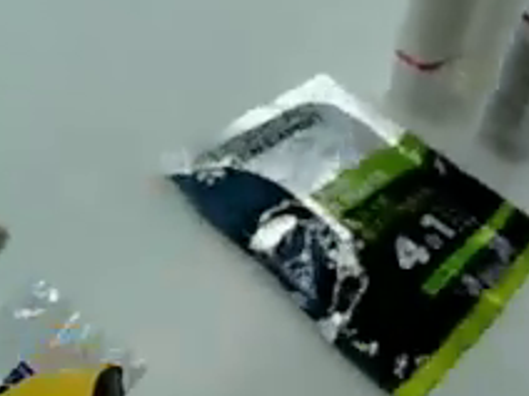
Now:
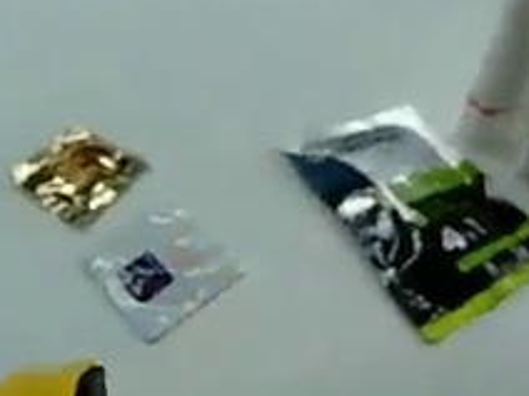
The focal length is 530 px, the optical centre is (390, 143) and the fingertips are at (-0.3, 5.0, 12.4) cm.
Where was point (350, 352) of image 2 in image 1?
out of view
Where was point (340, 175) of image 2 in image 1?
[248, 192]
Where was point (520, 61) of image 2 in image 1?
out of view
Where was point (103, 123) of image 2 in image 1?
out of view
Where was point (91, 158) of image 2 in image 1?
out of view
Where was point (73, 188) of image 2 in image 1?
out of view
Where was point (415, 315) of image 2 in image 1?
[378, 373]
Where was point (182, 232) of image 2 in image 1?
[58, 323]
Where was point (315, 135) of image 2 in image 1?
[208, 142]
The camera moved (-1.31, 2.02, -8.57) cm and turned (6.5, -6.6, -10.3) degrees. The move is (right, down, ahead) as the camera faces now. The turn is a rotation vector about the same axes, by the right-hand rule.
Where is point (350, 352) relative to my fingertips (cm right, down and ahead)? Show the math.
Match in image 1: out of view, so can't triangulate
Estimated depth ~ 23.7 cm
Right of the camera ~ -1.9 cm
Down from the camera ~ 9.9 cm
Offset = (right, down, depth) - fingertips = (-1.9, 9.9, 23.7) - (-0.3, 5.0, 12.4) = (-1.6, 4.9, 11.3) cm
If I closed now, would that point be between the fingertips? no
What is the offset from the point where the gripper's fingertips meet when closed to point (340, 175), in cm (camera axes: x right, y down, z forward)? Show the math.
Match in image 1: (248, 192)
Lens distortion: small
Without the rotation = (248, 192) rotated by (-6.5, 6.6, 10.3) degrees = (298, 231)
Parallax in y = 231 - 175 = 56 px
Pixels from centre = 231 - 143 = 88 px
Depth = (focal length * move down - pixels from centre * move ahead) / parallax = (530 * 2.02 - 88 * (-8.57)) / 56 = (1070.6 - (-754.16)) / 56 = 1824.76 / 56 = 32.6 cm
Right of the camera = (x - centre x) * depth / focal length = (340 - 390) * 32.6 / 530 = -3.1 cm
Down from the camera = (y - centre y) * depth / focal length = (175 - 143) * 32.6 / 530 = 2.0 cm
Offset = (right, down, depth) - fingertips = (-3.1, 2.0, 32.6) - (-0.3, 5.0, 12.4) = (-2.8, -3.0, 20.2) cm
If I closed now, would that point be between the fingertips? no
